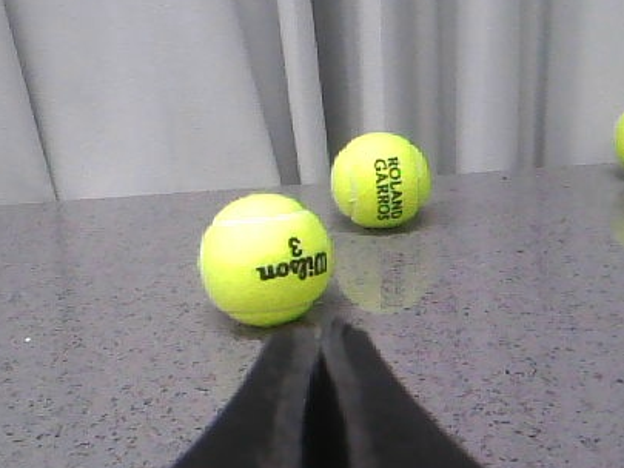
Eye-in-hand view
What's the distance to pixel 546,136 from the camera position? ~0.677 m
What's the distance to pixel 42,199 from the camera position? ~0.670 m
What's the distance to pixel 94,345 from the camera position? ~0.391 m
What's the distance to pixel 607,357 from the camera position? ~0.340 m
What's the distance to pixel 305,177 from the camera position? ~0.670 m
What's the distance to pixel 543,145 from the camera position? ~0.681 m
